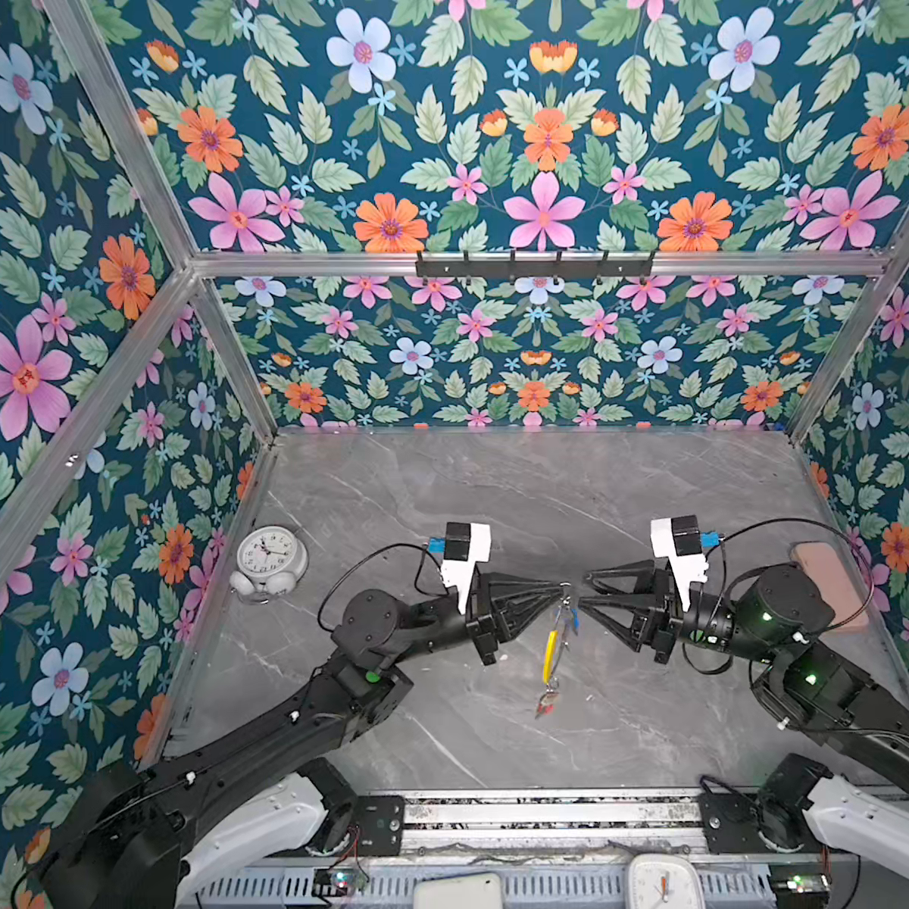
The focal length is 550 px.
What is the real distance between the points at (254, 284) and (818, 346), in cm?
108.6
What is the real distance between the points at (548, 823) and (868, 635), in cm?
61.1
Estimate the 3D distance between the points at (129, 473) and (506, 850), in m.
0.766
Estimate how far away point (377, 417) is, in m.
1.243
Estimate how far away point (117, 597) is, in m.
0.818
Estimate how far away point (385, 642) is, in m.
0.535
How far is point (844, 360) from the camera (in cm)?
109.2
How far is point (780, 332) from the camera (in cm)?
107.6
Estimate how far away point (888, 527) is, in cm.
99.3
